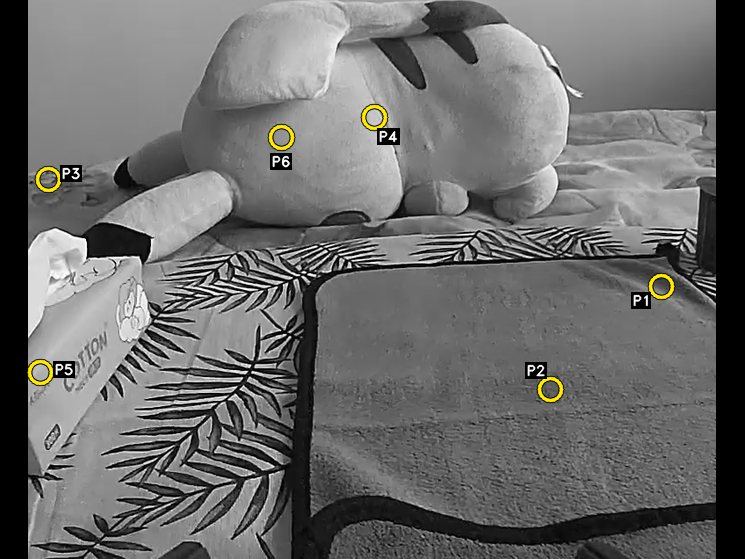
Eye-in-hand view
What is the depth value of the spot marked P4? 58.0 cm, roughly.
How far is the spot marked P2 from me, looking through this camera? It's about 32.0 cm away.
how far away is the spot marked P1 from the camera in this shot Depth: 42.6 cm.
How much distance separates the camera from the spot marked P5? Around 28.1 cm.
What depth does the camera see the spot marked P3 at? 79.3 cm from the camera.
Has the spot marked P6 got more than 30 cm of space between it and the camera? Yes.
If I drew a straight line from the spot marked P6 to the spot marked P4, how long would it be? The distance is about 8.7 cm.
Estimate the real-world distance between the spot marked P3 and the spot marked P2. The distance is about 72.9 cm.
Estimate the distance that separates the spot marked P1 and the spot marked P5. Around 38.8 cm, point to point.
